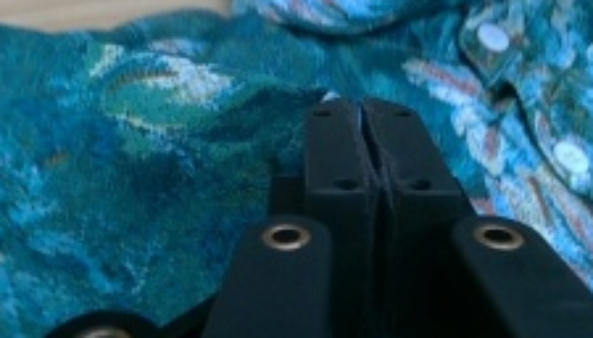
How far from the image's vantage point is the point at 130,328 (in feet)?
0.206

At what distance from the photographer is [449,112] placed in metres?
0.186

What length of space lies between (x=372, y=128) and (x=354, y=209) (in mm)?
27

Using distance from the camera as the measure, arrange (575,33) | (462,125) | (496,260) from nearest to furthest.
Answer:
1. (496,260)
2. (462,125)
3. (575,33)

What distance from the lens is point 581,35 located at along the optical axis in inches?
9.17

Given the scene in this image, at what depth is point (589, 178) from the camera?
189mm

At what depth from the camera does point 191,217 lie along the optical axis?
12.0 centimetres

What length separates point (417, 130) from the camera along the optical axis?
0.334ft

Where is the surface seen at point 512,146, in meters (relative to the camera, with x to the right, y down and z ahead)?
(0.072, -0.008, 0.191)

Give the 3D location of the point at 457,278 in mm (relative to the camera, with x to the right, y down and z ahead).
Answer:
(20, 14, 73)

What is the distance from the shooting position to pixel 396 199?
0.081 m

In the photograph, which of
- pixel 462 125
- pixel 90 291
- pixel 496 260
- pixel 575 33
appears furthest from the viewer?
pixel 575 33

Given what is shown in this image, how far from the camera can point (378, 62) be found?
7.55 inches

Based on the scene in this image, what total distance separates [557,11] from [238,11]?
13.5 cm

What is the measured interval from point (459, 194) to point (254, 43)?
0.105m

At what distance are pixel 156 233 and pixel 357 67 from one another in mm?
99

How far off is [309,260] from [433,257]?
0.021 metres

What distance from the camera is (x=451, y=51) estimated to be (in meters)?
0.204

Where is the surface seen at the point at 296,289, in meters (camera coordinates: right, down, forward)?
(0.000, 0.013, 0.065)

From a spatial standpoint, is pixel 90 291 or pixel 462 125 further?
pixel 462 125

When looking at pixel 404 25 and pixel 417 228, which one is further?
pixel 404 25

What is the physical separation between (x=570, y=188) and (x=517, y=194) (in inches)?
0.83

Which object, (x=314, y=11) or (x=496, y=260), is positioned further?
(x=314, y=11)
